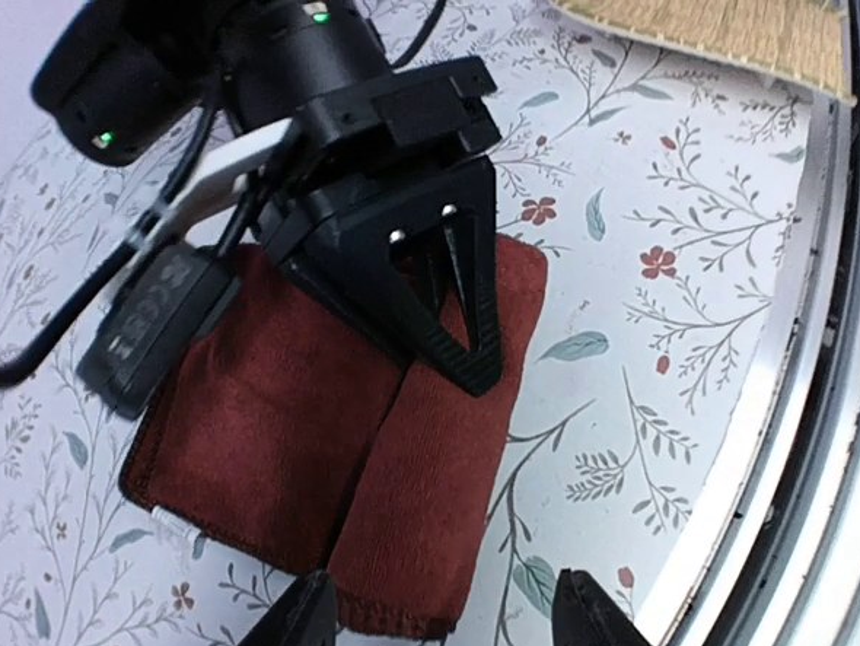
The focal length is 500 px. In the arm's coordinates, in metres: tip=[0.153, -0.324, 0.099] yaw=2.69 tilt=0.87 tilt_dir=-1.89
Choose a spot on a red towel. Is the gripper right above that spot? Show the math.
Red towel: at (312, 458)
Where the gripper would land: (475, 577)
Error right in the image ≈ -0.066 m
Error up in the image ≈ 0.045 m
Image right, in the arm's axes = (cos(yaw), sin(yaw)) = (cos(2.69), sin(2.69)) = (-0.900, 0.436)
Image up, in the arm's axes = (-sin(yaw), cos(yaw)) = (-0.436, -0.900)
Move = error right · image right + error up · image up = -0.066 · (-0.900, 0.436) + 0.045 · (-0.436, -0.900) = (0.040, -0.069) m
Target = tip + move = (0.153, -0.324) + (0.040, -0.069) = (0.193, -0.393) m
Distance to move = √(0.040² + (-0.069)²) = 0.080 m
Lined up (within 0.02 m)? 0.080 ≥ 0.02, so no
